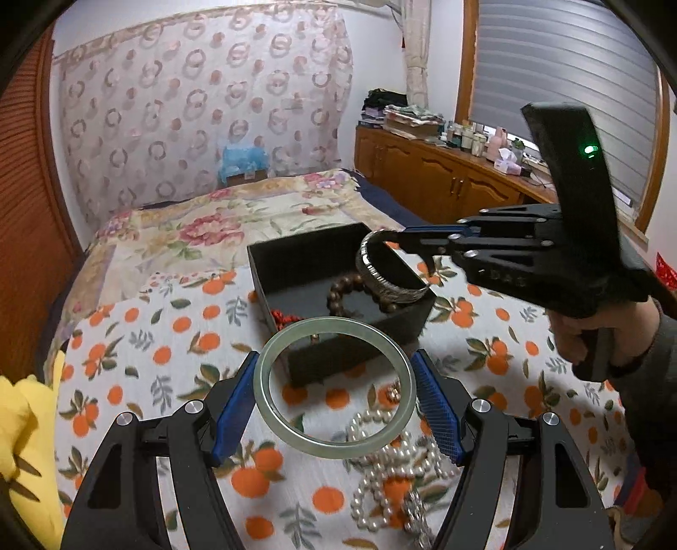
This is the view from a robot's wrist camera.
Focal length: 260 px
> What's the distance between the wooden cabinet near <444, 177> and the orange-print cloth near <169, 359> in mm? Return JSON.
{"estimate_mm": 1615}
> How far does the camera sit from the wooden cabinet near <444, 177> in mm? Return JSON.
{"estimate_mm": 1392}
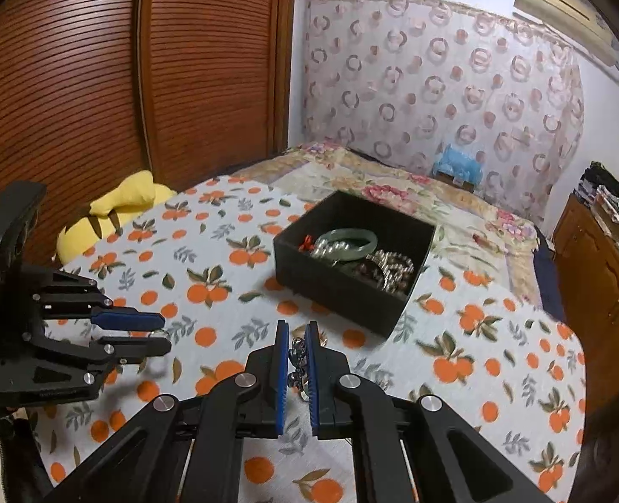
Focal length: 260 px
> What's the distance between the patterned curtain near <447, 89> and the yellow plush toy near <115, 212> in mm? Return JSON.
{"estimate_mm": 2084}
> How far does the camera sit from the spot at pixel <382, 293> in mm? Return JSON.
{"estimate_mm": 195}
